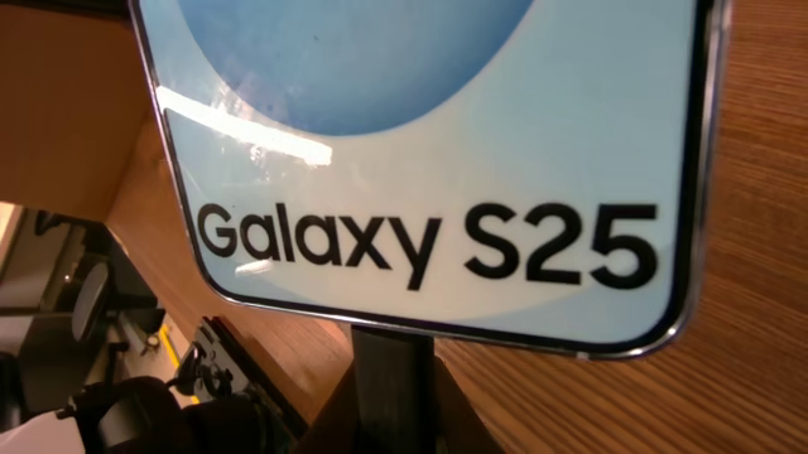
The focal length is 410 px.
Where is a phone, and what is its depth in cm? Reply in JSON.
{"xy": [438, 153], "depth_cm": 5.3}
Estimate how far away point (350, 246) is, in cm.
6.2
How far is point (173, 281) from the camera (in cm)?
55.2
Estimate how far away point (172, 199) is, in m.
0.590
